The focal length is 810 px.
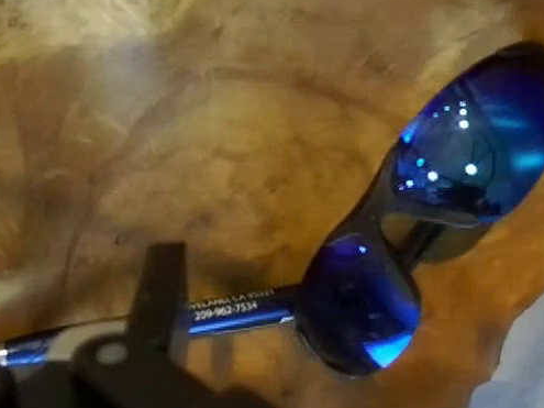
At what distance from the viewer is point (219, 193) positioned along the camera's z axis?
28.0cm

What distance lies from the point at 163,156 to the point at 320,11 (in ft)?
0.229

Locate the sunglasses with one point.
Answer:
(480, 134)

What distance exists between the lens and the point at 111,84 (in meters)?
0.242

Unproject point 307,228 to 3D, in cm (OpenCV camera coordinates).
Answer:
(1.2, 0.9, 28.9)

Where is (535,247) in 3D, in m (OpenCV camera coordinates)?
(0.095, 0.016, 0.293)

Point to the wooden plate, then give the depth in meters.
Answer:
[206, 145], 0.271 meters

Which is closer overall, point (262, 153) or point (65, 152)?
point (65, 152)

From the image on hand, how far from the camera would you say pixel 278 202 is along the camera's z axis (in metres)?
0.286

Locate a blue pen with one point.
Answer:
(250, 310)

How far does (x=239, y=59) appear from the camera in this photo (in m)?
0.257

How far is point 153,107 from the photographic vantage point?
255mm

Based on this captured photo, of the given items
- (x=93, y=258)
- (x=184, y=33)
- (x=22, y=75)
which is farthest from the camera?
(x=93, y=258)

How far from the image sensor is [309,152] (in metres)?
0.281

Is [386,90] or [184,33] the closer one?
[184,33]

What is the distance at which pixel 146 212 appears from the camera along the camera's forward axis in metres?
0.272

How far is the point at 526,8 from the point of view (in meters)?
0.247

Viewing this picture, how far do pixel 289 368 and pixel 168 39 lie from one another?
0.121 m

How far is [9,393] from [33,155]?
0.137 m

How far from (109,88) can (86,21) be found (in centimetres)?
2.6
